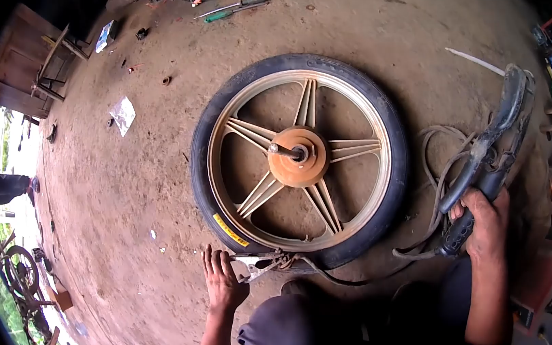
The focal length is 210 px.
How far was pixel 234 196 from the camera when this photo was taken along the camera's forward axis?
0.582 metres

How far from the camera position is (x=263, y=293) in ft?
1.847

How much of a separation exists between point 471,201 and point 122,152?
0.990m

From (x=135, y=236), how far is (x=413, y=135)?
1.018m

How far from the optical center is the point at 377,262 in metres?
0.531

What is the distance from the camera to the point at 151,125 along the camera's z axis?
64.7cm

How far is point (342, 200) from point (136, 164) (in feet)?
2.329

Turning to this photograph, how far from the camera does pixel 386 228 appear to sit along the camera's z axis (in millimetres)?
460

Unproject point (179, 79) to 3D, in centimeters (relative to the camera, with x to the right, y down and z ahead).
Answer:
(-35.3, -33.4, 65.0)

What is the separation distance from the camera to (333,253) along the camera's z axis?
1.556 ft

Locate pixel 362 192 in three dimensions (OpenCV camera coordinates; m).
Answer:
(0.237, 0.054, 0.538)

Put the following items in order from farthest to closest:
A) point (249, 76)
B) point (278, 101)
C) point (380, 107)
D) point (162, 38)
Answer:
1. point (162, 38)
2. point (278, 101)
3. point (249, 76)
4. point (380, 107)

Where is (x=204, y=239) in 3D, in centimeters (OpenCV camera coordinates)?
(-22.0, 20.2, 59.2)

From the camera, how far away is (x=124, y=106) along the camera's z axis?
0.663m

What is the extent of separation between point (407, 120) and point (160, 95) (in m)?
0.845

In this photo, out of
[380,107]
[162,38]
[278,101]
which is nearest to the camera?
[380,107]

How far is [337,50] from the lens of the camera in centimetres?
57.2

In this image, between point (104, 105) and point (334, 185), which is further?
point (104, 105)

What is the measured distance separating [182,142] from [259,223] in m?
0.353

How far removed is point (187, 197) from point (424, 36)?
1038 millimetres

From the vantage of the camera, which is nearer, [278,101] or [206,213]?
[206,213]

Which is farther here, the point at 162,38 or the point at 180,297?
the point at 162,38

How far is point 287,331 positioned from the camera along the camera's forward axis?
0.175 metres
